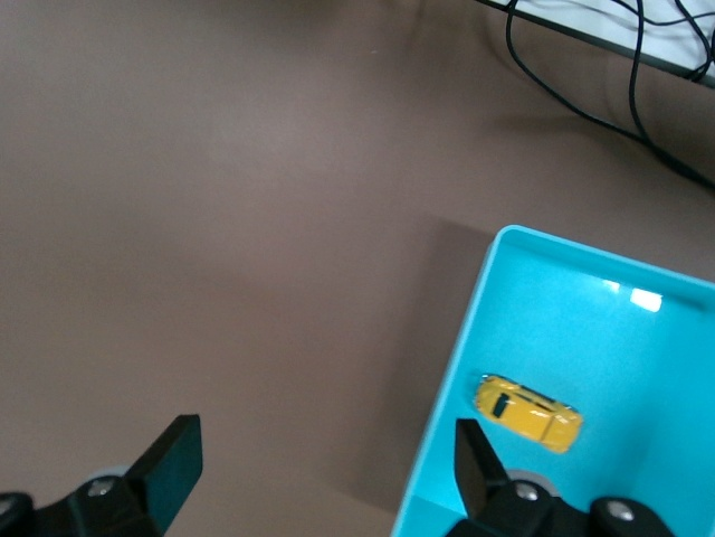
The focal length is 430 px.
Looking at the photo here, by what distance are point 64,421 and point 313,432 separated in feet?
1.072

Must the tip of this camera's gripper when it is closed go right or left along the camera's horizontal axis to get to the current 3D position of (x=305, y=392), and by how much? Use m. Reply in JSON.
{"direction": "left", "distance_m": 0.052}

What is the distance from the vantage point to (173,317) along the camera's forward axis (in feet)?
1.689

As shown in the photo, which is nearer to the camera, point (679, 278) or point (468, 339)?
point (679, 278)

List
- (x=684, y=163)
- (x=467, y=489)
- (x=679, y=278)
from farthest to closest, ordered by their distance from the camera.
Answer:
(x=684, y=163) > (x=679, y=278) > (x=467, y=489)

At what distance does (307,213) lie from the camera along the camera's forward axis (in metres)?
0.483

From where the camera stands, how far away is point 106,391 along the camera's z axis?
0.534 meters

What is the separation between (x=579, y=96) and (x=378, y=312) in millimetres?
304

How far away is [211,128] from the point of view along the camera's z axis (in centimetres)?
49.4

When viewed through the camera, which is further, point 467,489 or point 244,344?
point 244,344

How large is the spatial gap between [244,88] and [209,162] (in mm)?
92

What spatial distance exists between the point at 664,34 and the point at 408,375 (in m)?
0.427

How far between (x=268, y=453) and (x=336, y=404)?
0.104 metres

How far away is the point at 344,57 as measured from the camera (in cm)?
46.7

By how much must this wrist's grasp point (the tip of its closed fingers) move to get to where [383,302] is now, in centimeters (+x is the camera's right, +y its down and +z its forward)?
(3.7, -2.4, 31.3)

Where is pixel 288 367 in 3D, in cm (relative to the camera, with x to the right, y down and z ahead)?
(-8.2, 11.2, 49.7)

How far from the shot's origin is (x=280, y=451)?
504 millimetres

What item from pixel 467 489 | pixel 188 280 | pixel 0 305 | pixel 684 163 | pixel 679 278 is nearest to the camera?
pixel 467 489

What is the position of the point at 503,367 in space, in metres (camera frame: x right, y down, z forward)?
(0.153, 0.104, 0.461)

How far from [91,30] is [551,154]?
0.547 meters

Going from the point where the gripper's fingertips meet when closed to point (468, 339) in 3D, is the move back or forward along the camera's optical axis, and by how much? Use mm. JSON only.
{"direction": "forward", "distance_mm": 300}

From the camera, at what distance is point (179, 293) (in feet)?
1.680

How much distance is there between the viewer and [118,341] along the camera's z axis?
20.78 inches

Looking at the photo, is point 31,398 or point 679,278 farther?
point 31,398

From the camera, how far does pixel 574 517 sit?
0.332 feet

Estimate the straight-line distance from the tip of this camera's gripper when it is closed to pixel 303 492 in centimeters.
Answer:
39.8

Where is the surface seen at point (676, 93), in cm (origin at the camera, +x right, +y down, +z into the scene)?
(31.1, -17.4, 42.0)
